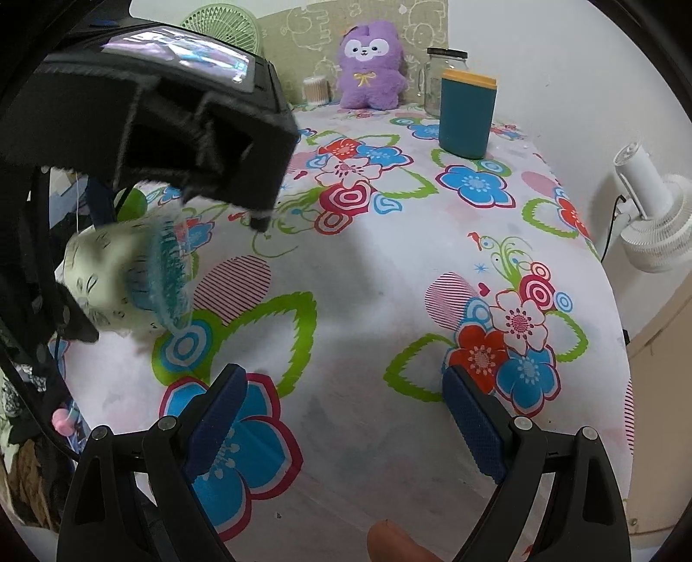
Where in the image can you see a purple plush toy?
(370, 65)

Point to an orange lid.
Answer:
(469, 78)

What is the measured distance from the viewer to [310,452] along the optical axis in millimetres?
101

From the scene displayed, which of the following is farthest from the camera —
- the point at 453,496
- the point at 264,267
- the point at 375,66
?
the point at 375,66

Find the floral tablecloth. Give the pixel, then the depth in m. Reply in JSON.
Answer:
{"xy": [389, 281], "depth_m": 0.156}

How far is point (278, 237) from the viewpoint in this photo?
0.633 ft

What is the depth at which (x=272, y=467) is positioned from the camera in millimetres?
97

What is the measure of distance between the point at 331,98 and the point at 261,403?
675mm

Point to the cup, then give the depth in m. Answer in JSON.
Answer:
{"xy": [126, 281], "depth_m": 0.097}

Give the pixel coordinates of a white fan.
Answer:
(653, 221)

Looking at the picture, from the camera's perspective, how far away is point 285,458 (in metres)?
0.100

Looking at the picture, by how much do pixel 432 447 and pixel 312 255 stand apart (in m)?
0.136

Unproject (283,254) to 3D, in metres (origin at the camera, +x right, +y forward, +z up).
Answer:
(-0.043, 0.181, 0.028)

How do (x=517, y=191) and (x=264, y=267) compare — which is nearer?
(x=264, y=267)

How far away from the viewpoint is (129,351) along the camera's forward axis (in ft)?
0.460

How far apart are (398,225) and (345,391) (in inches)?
4.88

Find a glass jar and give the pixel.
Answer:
(432,88)

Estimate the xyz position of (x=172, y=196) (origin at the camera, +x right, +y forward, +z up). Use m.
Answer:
(-0.233, 0.288, 0.134)

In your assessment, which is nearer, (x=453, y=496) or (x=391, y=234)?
(x=453, y=496)

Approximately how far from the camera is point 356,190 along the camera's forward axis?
0.225 metres

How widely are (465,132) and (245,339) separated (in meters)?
0.303

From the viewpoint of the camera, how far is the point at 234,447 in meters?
0.103

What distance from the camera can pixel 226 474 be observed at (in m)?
0.094
